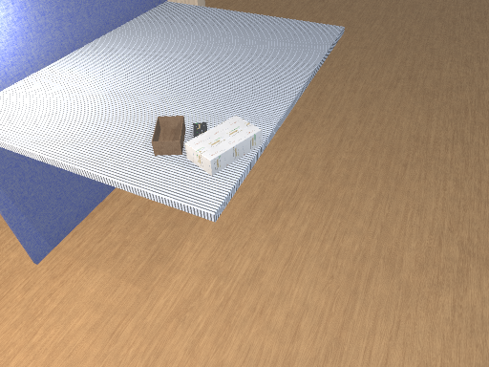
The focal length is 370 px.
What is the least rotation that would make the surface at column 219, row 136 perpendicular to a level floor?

90°

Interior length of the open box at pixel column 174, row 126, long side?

118 mm

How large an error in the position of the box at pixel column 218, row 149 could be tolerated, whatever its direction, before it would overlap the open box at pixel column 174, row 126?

22 mm

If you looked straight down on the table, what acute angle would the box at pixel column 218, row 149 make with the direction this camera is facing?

46°

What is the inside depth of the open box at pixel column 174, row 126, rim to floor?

45 mm

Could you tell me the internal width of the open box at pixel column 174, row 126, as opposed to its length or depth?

72 mm

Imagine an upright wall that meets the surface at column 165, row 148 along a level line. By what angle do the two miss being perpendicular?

90°

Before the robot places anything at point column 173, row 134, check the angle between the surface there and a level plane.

1°

